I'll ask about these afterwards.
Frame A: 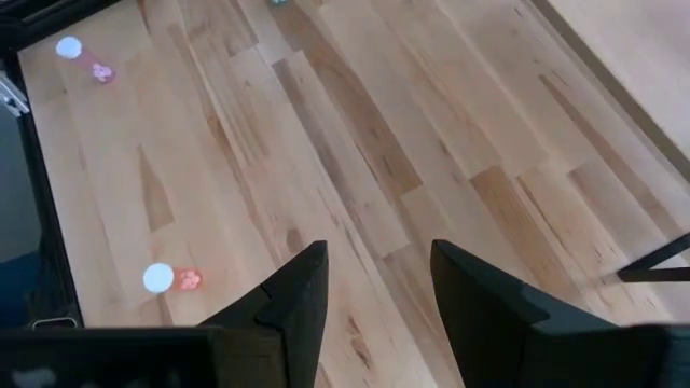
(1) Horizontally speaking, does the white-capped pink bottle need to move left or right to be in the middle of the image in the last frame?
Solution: right
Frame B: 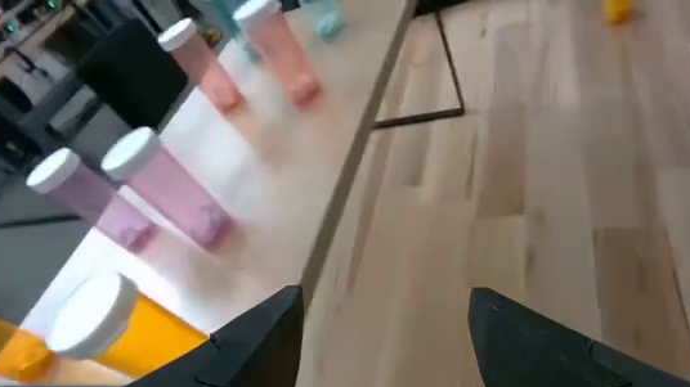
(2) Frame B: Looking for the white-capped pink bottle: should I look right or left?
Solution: left
